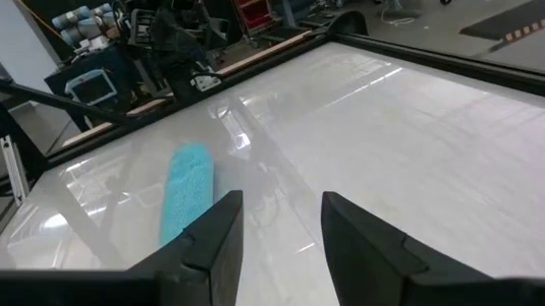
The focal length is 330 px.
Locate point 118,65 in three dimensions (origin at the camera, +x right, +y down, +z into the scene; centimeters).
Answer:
(-112.2, -63.8, 231.3)

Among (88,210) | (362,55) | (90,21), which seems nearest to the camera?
(88,210)

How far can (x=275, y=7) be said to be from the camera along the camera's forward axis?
10.760 ft

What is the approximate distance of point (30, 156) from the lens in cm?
65.1

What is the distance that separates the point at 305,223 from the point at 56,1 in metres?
4.008

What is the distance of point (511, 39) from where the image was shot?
7.680 feet

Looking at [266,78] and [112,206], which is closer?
[112,206]

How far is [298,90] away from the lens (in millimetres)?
587

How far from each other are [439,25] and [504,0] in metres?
0.602

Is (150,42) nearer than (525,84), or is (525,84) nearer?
(525,84)

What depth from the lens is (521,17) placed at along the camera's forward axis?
256.9cm

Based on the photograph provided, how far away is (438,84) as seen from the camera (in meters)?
0.449

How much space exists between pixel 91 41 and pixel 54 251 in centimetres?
233.5

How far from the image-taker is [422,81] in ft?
1.547

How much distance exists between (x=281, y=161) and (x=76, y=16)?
2.447 m

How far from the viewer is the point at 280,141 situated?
18.17 inches

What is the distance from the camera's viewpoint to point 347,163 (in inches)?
14.74

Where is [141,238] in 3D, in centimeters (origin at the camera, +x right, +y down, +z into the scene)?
(-15.6, 10.1, 38.2)

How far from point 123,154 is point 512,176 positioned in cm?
58.7

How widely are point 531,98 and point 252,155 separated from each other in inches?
12.92

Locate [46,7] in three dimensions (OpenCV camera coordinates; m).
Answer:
(-2.341, -1.507, 3.210)

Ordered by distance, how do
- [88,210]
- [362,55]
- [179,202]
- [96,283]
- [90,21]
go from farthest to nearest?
[90,21], [362,55], [88,210], [179,202], [96,283]

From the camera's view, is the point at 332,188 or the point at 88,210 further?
the point at 88,210
